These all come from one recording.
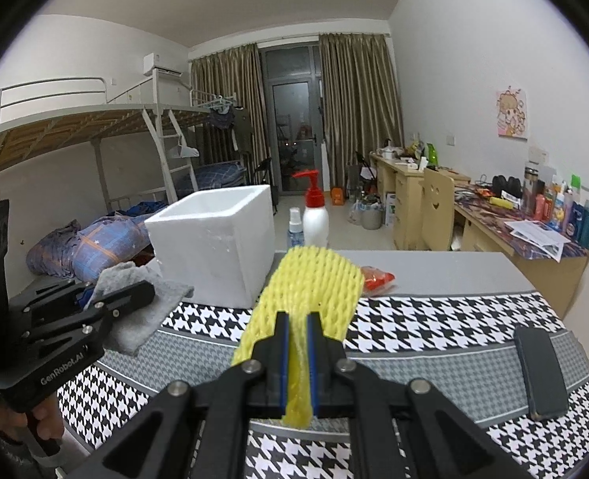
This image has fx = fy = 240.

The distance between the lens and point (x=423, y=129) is 7.7ft.
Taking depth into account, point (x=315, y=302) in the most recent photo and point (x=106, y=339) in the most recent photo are 0.5ft apart.
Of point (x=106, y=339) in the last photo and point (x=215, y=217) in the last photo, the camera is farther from point (x=215, y=217) in the last photo.
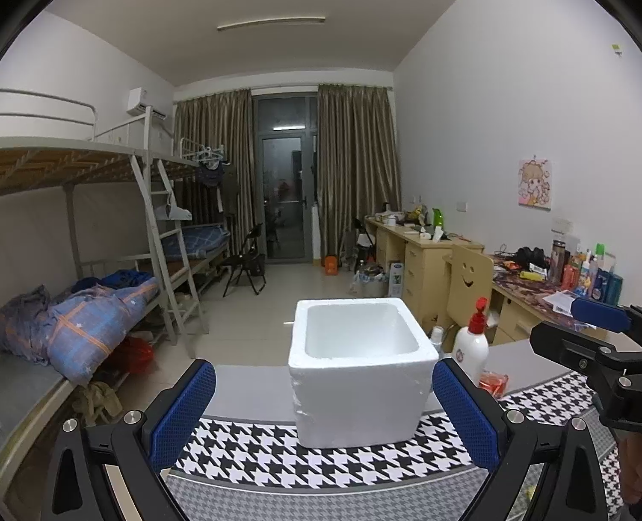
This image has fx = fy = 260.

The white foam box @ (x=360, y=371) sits 0.9ft from the camera.
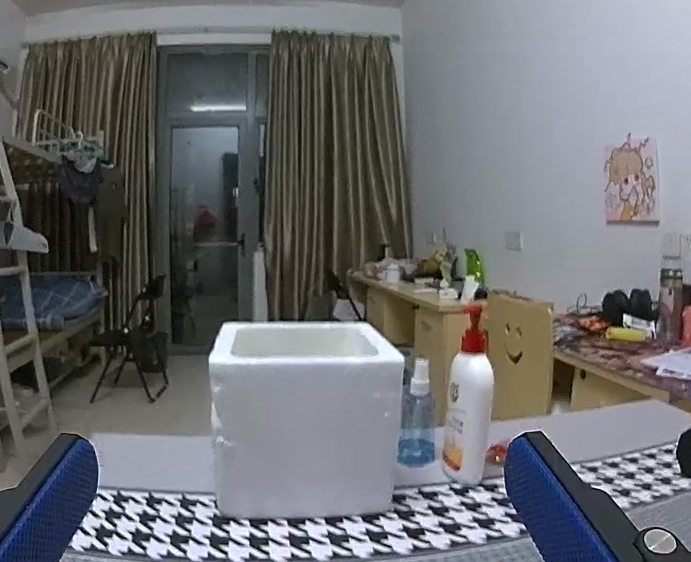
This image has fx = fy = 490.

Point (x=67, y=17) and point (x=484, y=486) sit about 15.5ft from each other.
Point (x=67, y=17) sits 11.3ft from the camera.
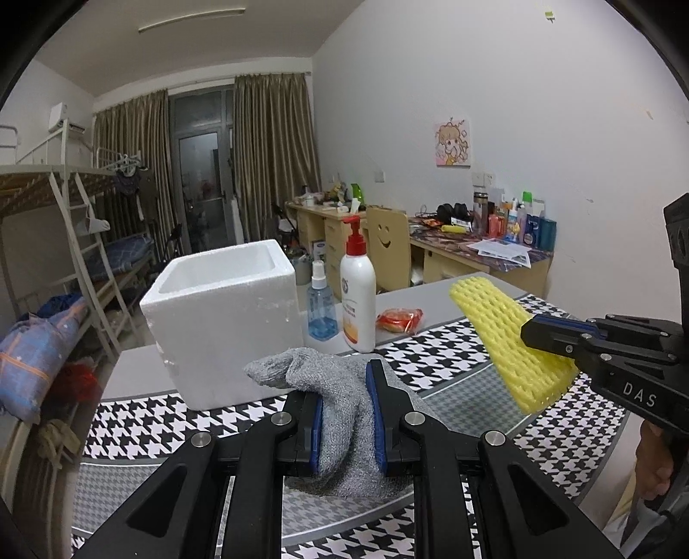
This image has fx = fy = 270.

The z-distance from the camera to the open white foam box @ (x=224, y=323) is 0.8ft.
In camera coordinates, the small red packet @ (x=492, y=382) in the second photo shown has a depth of 1.2ft.
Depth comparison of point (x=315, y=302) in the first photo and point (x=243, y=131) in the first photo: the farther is point (x=243, y=131) in the first photo.
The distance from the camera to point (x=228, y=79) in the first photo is 10.7ft.
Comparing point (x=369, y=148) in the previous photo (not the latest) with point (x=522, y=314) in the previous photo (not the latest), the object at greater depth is point (x=369, y=148) in the previous photo (not the latest).
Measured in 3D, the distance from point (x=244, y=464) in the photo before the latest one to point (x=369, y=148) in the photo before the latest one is 12.6ft.
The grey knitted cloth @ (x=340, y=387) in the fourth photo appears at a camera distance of 0.3ft.
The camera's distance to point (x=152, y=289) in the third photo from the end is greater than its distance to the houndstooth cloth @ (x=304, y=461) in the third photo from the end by 4.1ft.
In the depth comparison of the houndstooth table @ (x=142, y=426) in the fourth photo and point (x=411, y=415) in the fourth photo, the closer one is point (x=411, y=415) in the fourth photo.
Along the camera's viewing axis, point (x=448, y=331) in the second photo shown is 4.7ft out.
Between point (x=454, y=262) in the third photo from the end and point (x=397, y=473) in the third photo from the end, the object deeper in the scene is point (x=454, y=262) in the third photo from the end.
